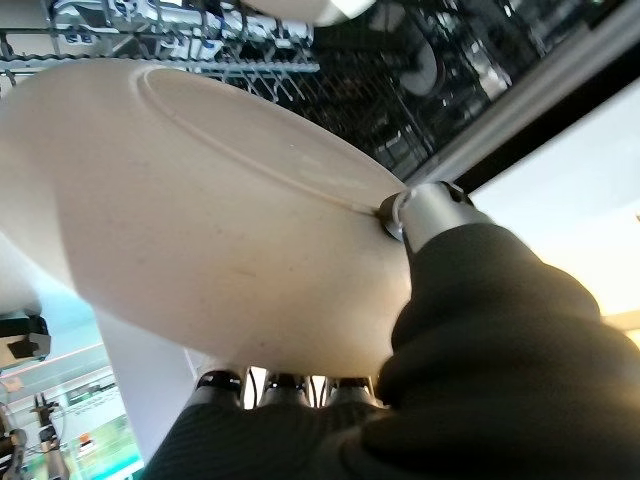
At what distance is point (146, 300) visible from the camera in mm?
78

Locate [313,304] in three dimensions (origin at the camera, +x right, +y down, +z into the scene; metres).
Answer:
(-0.001, 0.018, 0.089)

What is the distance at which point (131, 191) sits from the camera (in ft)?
0.263

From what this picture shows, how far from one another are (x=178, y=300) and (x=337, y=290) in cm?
4.4

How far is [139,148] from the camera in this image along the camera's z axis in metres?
0.084

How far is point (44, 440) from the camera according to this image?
122.4cm

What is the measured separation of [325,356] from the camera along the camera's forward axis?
0.091 m

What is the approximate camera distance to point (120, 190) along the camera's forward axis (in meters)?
0.080

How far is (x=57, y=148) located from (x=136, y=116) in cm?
2.2

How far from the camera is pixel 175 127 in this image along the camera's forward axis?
8.9cm

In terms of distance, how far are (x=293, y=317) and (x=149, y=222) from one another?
0.046m

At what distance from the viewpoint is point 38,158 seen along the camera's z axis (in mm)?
82

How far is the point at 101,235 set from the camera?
7.8 centimetres

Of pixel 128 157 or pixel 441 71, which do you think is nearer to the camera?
pixel 128 157

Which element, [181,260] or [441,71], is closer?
[181,260]

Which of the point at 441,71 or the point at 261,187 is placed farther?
the point at 441,71

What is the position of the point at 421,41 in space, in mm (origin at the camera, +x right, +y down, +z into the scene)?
(128, -253, 382)

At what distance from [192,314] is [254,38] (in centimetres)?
30.7

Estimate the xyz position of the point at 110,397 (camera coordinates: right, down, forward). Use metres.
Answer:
(-2.000, 1.479, 2.944)

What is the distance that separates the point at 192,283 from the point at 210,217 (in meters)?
0.018

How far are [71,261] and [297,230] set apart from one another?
5.9cm
